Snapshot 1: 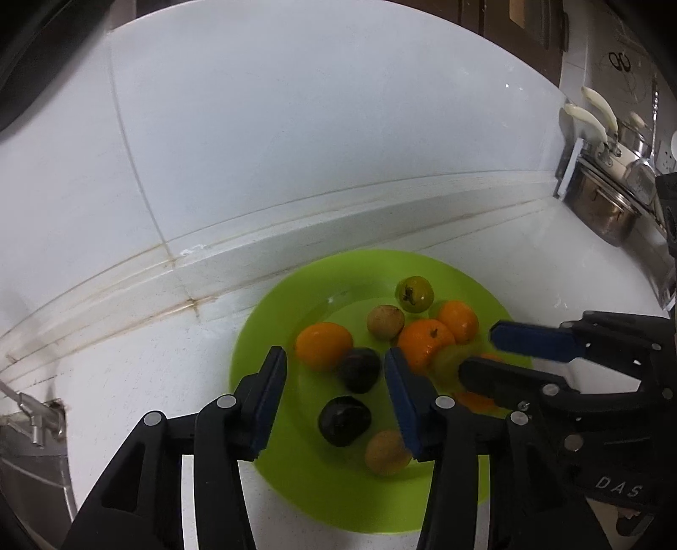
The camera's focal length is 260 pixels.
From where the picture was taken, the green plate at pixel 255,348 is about 7in away.
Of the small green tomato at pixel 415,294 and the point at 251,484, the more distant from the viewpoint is the small green tomato at pixel 415,294.
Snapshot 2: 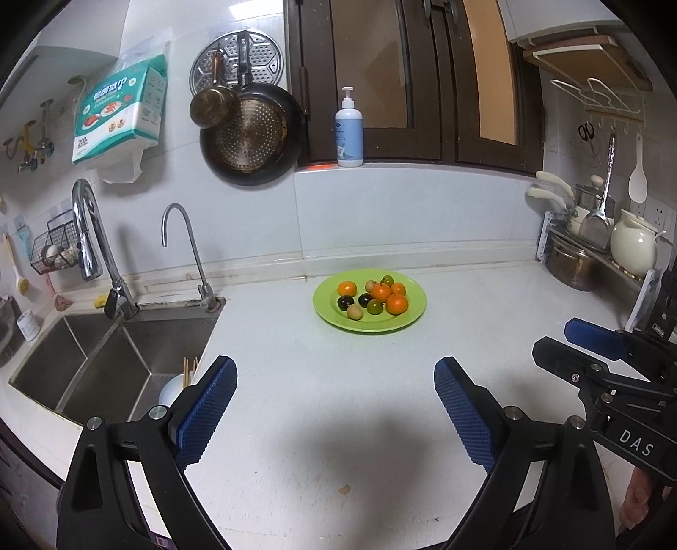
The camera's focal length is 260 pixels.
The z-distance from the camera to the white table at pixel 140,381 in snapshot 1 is 6in.
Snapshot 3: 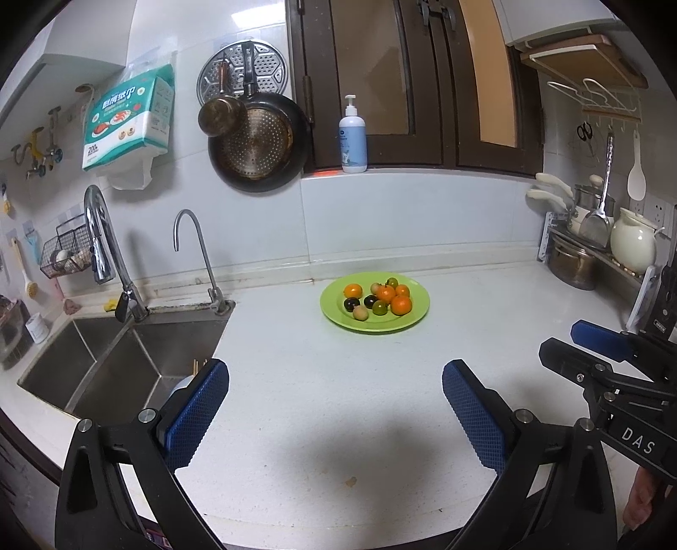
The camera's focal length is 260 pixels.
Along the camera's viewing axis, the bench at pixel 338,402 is 13in out.
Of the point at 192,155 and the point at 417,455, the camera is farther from the point at 192,155.
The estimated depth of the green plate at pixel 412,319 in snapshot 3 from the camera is 17in.
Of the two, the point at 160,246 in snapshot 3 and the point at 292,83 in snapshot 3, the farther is the point at 160,246 in snapshot 3.
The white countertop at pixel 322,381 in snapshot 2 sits 14in from the camera.
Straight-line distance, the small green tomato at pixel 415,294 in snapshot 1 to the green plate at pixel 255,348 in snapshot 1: 5in.
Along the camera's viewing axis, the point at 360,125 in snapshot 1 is 7in out.
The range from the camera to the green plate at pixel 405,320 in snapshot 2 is 17in.
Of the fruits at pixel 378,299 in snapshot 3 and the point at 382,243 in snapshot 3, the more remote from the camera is the point at 382,243 in snapshot 3.
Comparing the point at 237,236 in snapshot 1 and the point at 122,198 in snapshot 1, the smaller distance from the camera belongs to the point at 122,198 in snapshot 1.
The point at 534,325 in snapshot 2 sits 16in from the camera.
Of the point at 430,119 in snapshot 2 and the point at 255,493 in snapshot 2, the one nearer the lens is the point at 255,493 in snapshot 2.
